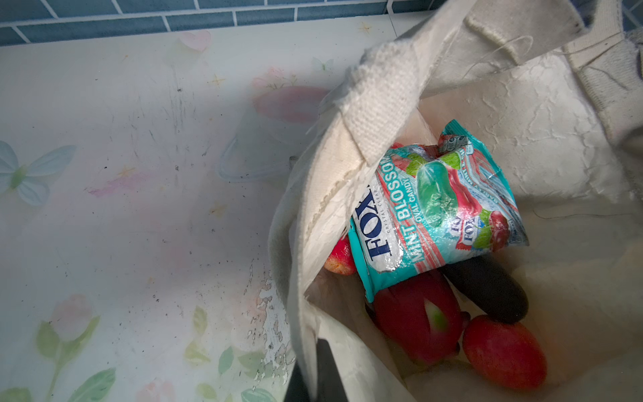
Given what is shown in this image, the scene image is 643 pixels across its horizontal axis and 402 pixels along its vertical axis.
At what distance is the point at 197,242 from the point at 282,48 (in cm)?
37.6

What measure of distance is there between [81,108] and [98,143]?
0.224 ft

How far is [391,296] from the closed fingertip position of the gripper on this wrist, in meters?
0.13

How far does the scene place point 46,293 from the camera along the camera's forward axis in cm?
26.5

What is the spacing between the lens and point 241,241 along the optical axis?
31.3 cm

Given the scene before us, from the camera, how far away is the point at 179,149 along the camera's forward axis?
34.3 centimetres

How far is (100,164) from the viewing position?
0.32 m

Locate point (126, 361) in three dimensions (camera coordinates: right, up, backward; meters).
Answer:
(-0.213, -0.150, -0.256)

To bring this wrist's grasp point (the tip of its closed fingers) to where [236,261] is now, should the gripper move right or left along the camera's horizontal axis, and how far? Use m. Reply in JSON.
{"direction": "left", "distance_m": 0.102}

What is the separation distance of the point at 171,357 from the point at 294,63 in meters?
0.48

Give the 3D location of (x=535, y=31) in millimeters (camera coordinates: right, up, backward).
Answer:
(121, 96, -123)

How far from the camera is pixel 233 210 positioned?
324 millimetres

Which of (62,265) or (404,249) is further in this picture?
(62,265)

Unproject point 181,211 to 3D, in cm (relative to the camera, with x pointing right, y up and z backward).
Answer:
(-18.4, 1.1, -31.4)

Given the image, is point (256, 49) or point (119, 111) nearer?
point (119, 111)

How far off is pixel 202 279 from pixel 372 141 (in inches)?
11.08

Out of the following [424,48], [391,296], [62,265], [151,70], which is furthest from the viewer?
[151,70]

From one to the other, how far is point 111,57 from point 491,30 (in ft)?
1.73

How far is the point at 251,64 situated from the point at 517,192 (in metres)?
0.44

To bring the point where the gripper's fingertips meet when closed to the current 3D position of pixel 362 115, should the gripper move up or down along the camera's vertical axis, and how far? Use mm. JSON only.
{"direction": "up", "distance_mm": 86}

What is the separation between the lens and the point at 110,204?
30.6 centimetres

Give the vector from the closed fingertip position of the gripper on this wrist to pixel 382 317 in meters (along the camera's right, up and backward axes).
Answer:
(0.066, -0.035, -0.119)

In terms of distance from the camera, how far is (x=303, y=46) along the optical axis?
0.45 meters

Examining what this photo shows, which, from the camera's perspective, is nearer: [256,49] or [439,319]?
[439,319]

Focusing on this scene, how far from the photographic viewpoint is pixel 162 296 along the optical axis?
281 mm

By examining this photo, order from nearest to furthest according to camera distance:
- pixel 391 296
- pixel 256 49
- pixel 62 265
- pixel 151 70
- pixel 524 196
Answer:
pixel 391 296 → pixel 524 196 → pixel 62 265 → pixel 151 70 → pixel 256 49

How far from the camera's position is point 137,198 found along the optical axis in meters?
0.31
